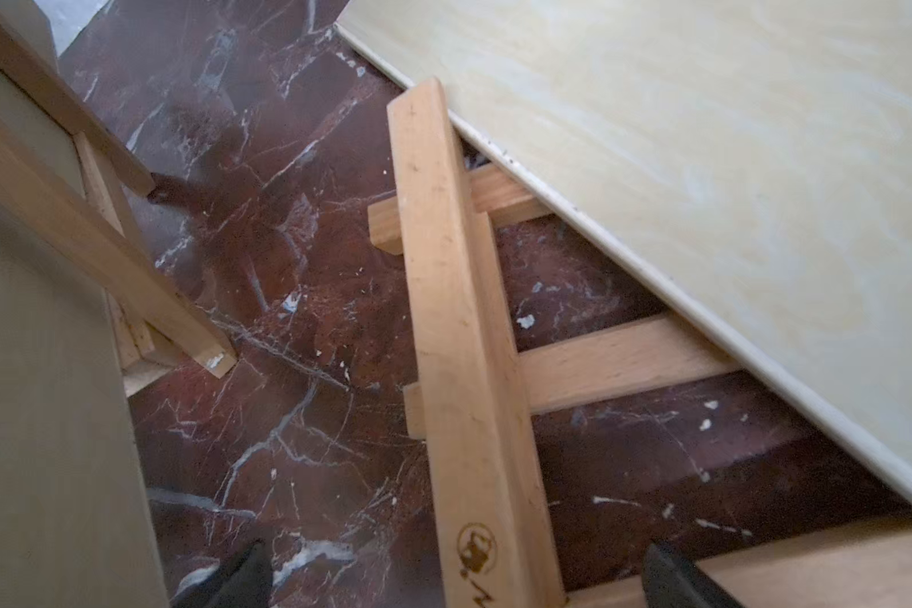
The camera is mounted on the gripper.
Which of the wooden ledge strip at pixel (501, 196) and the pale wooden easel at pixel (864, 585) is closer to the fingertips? the pale wooden easel
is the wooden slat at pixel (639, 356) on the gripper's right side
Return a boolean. true
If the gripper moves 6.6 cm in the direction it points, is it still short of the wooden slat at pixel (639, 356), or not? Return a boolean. false
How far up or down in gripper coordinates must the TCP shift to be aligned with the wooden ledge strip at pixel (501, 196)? 6.7 cm up
